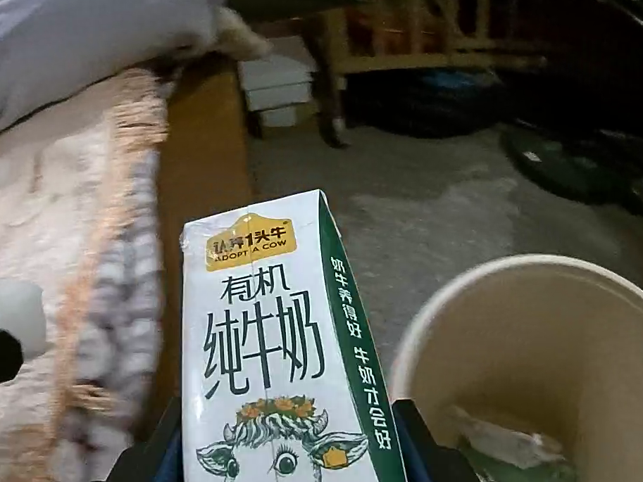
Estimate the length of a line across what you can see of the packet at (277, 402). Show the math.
True span: about 4.4 cm
Endpoints: (182, 413), (385, 390)
Apparent span = sqrt((385 - 182)^2 + (413 - 390)^2) = 204 px
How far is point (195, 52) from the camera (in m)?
0.39
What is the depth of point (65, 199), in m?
0.29
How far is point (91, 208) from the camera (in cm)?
27.7
